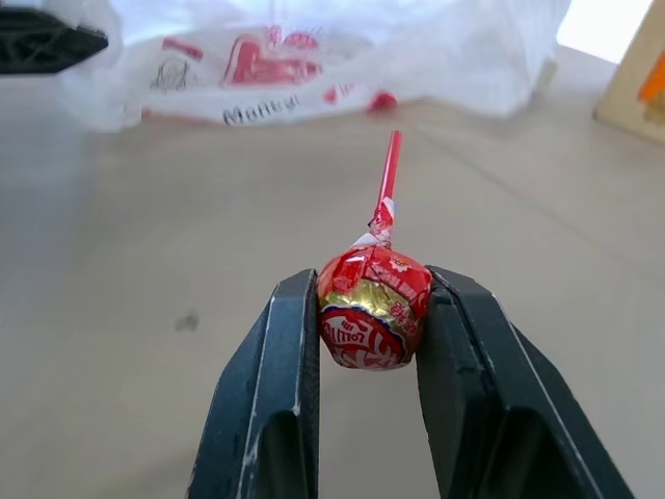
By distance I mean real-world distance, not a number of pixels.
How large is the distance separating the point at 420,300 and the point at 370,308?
10 millimetres

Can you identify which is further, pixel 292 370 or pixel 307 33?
pixel 307 33

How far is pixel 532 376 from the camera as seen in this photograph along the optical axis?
61 mm

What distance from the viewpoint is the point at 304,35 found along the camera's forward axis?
292 millimetres

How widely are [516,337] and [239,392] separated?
0.147 feet

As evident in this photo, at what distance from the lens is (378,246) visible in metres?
0.09

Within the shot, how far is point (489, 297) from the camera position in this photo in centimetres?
7.5

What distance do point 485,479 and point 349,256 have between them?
4.7cm

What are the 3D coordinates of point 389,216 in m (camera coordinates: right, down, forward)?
(0.017, -0.008, 0.109)

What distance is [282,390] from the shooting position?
6.0cm

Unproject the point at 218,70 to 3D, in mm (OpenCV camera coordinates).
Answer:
(-74, -123, 282)

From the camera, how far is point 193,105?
0.28 meters

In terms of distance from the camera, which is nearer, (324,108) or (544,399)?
(544,399)

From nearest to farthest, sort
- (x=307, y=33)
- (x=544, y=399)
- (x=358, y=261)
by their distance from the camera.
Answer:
(x=544, y=399) → (x=358, y=261) → (x=307, y=33)

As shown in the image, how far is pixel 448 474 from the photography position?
6.5 centimetres

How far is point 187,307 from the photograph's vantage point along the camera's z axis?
0.549 feet

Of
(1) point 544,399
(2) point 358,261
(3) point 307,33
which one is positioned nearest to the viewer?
(1) point 544,399

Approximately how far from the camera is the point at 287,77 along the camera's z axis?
0.972 feet

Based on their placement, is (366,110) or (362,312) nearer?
(362,312)

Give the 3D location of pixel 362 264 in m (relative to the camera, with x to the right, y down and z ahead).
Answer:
(0.007, 0.003, 0.083)

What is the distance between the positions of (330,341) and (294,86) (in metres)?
0.26

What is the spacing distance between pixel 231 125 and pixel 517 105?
0.23m

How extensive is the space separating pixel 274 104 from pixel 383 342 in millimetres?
256
